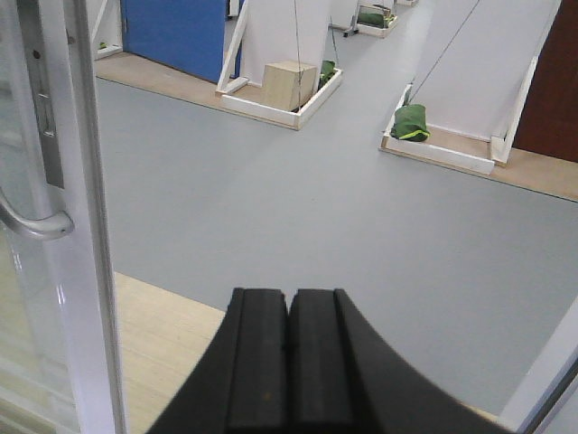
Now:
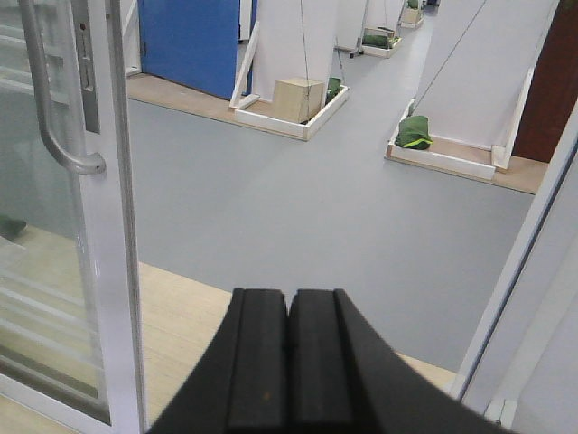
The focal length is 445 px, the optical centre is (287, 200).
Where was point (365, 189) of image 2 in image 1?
[359, 185]
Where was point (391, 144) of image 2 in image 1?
[386, 135]
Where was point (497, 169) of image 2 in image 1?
[496, 163]
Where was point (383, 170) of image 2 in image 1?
[378, 163]
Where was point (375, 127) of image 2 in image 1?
[370, 115]
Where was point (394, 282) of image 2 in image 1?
[388, 293]
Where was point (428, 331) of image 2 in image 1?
[425, 350]
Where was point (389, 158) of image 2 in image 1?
[384, 150]
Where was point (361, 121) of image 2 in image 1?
[355, 108]
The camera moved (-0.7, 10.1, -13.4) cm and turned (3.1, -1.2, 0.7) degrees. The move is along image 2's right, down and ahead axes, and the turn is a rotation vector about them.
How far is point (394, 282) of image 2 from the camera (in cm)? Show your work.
Same point in image 1: (388, 293)
Lens distortion: small
Without the rotation = (388, 293) rotated by (-3.1, 1.2, -0.7) degrees = (401, 318)
Shift in y = 318 - 282 = 36 px
Pixels from centre = 318 - 200 = 118 px
Depth = (focal length * move down - pixels from centre * move ahead) / shift = (445 * 10.1 - 118 * (-13.4)) / 36 = (4494.5 - (-1581.2)) / 36 = 6075.7 / 36 = 168.8 cm
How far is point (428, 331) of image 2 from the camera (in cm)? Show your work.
Same point in image 1: (425, 350)
Lens distortion: small
Without the rotation = (425, 350) rotated by (-3.1, 1.2, -0.7) degrees = (440, 377)
Shift in y = 377 - 331 = 46 px
Pixels from centre = 377 - 200 = 177 px
Depth = (focal length * move down - pixels from centre * move ahead) / shift = (445 * 10.1 - 177 * (-13.4)) / 46 = (4494.5 - (-2371.8)) / 46 = 6866.3 / 46 = 149.3 cm
